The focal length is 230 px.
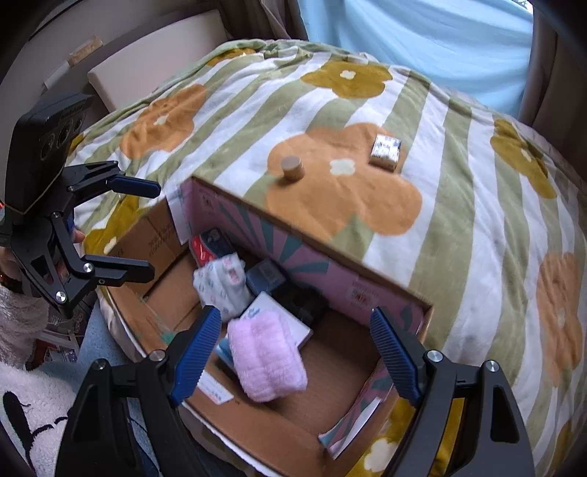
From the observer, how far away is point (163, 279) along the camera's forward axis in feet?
0.912

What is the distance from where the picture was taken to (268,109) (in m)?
0.434

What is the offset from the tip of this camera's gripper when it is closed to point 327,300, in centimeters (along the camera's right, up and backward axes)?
(3.5, -2.0, -10.3)

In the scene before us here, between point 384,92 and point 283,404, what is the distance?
0.652 m

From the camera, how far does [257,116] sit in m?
0.432

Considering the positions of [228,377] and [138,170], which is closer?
[228,377]

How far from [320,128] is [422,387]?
17.39 inches

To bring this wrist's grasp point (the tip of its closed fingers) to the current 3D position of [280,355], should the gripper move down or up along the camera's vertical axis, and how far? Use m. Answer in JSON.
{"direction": "down", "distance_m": 0.048}

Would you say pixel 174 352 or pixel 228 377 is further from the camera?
pixel 228 377

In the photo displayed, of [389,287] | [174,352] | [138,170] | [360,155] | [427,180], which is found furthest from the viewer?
[138,170]

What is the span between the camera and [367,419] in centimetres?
11.4

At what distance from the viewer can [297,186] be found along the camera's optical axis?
327 millimetres

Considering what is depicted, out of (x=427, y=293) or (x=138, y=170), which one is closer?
(x=427, y=293)

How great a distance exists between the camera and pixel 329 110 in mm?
410

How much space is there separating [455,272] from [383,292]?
131 millimetres

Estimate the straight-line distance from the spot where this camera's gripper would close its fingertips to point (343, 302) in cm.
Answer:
10.2

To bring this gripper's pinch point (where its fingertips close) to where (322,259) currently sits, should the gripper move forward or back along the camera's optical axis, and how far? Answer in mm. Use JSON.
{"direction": "forward", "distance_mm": 65}

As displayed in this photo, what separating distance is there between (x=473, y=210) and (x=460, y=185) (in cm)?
5.6

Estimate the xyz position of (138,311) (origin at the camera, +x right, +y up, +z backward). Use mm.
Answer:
(-162, -66, -185)

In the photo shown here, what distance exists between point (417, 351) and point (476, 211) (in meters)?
0.307

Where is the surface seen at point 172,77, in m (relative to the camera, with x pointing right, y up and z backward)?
(-0.389, 0.547, -0.481)

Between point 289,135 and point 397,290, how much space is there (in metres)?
0.358

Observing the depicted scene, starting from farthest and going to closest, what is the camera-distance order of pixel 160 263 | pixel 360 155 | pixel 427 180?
pixel 360 155 > pixel 427 180 > pixel 160 263

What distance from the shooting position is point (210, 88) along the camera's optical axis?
46.2 centimetres

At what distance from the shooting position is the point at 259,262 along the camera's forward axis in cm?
27.6

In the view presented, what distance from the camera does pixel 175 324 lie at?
243 mm

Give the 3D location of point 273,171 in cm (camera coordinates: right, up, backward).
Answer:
(-3.3, 12.6, -35.3)
